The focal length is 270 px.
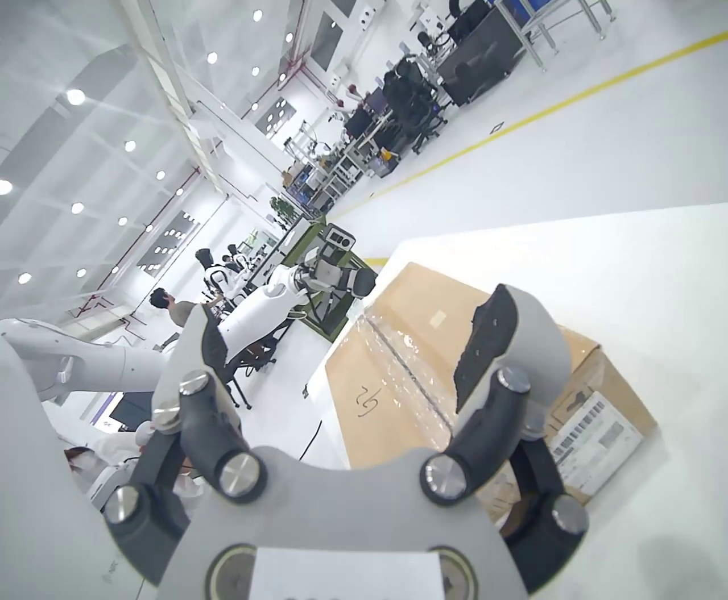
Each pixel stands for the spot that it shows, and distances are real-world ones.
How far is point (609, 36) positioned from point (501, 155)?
1.347 m

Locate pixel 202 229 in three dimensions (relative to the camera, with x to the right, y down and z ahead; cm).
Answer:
(-317.5, -127.9, 567.1)

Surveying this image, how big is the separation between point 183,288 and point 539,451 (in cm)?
658.5

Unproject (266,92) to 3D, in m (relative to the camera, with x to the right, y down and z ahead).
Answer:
(-1.825, -4.148, 5.541)

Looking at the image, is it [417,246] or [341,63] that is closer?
[417,246]

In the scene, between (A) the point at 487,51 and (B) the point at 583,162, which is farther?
(A) the point at 487,51

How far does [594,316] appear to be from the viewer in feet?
1.083

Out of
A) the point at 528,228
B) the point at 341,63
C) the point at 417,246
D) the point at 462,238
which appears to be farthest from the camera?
the point at 341,63

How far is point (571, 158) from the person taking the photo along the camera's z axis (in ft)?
4.806

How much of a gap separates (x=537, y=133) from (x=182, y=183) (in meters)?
6.455

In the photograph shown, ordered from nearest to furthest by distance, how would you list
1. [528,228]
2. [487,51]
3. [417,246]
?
[528,228] → [417,246] → [487,51]

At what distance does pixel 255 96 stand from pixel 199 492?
681.4 centimetres

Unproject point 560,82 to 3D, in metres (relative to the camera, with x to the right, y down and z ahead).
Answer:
(1.749, -1.753, 2.086)

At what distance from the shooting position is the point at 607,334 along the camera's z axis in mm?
307

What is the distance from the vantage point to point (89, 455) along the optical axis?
28.85 inches

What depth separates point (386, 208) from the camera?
3.549 meters

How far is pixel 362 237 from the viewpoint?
3631 millimetres

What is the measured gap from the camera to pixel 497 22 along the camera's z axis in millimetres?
2754

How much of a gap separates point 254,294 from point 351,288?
23.8 centimetres

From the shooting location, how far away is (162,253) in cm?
566.4

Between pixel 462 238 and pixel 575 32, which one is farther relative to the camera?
pixel 575 32

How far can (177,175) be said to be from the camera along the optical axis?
572.2 cm

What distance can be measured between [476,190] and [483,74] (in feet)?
7.363
